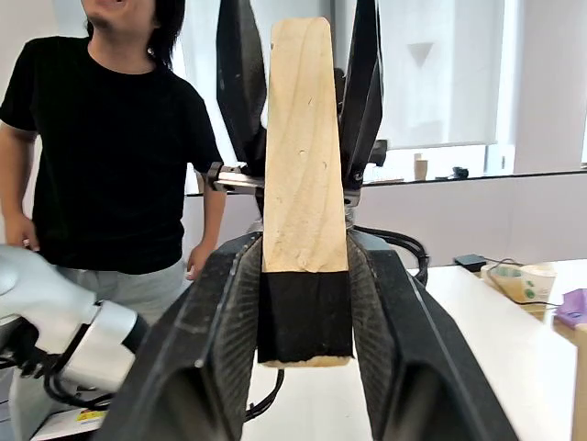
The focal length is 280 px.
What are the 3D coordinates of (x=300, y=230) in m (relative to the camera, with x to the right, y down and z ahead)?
(0.000, 0.001, 0.091)

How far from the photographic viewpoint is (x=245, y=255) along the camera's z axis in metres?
0.073

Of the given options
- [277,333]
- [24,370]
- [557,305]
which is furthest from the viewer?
[557,305]

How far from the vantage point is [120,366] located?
0.256 m

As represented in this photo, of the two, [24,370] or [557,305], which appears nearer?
[24,370]

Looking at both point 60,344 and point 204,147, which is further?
point 204,147

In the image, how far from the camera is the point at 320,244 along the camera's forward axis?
89 mm

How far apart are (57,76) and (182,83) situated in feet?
0.965

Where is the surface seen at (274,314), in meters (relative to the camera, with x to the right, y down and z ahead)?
(-0.008, 0.026, 0.085)

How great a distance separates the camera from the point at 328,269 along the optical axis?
0.283 ft

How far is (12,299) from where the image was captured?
0.220 meters

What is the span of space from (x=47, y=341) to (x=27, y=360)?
0.019 meters

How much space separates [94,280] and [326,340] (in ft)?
3.208

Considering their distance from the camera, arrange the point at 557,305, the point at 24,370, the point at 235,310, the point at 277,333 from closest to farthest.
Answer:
the point at 235,310
the point at 277,333
the point at 24,370
the point at 557,305

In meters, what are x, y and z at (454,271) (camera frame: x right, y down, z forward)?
(0.523, 0.149, 0.952)

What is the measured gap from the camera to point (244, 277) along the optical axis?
0.070 m

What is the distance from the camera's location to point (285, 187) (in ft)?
0.315

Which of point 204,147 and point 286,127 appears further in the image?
point 204,147

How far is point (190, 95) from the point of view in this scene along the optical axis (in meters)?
0.826

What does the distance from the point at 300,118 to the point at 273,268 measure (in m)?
0.058

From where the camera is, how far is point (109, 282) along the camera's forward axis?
83.9 centimetres

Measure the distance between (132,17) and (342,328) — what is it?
872mm

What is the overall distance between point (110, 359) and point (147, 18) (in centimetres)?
78.2
